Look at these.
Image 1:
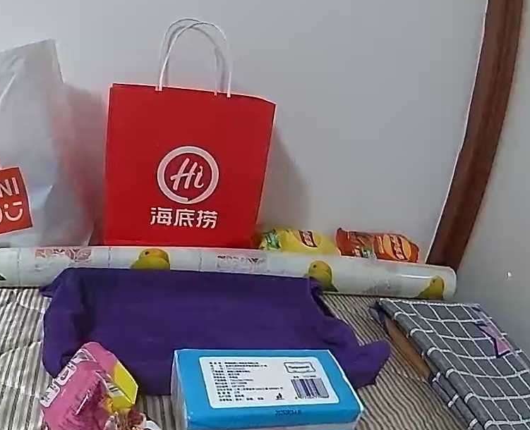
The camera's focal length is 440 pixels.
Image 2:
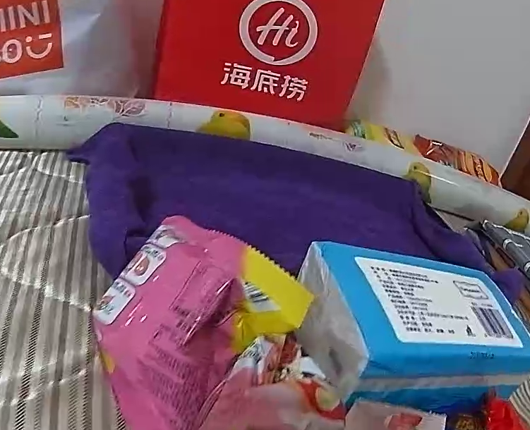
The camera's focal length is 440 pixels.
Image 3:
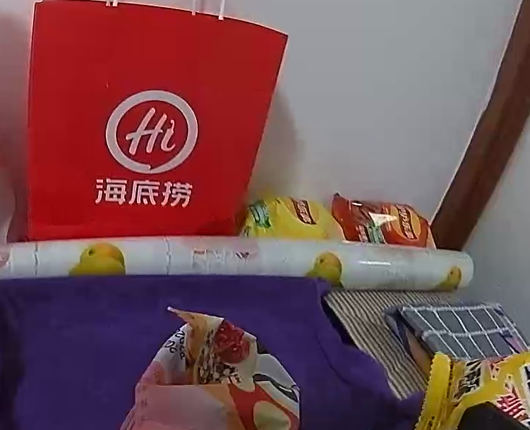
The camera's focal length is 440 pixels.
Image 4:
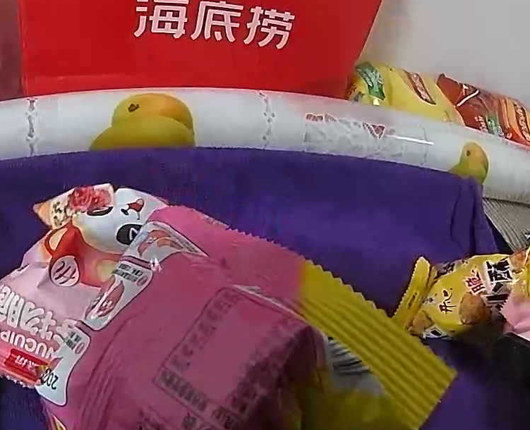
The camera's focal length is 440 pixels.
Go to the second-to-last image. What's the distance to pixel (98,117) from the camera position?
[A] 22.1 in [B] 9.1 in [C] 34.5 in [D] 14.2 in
D
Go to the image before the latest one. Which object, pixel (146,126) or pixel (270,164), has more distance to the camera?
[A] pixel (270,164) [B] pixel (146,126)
A
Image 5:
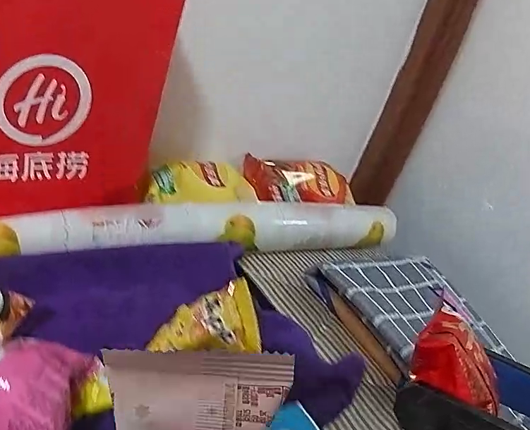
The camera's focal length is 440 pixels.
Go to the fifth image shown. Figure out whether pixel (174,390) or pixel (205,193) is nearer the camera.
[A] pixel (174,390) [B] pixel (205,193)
A
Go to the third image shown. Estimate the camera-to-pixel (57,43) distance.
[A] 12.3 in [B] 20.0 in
A
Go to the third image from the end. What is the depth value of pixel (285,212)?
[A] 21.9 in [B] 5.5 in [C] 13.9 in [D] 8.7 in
A
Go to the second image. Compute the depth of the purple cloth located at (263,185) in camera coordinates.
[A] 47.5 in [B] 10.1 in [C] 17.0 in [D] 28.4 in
C
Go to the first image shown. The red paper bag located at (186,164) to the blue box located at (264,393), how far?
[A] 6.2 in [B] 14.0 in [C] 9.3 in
B
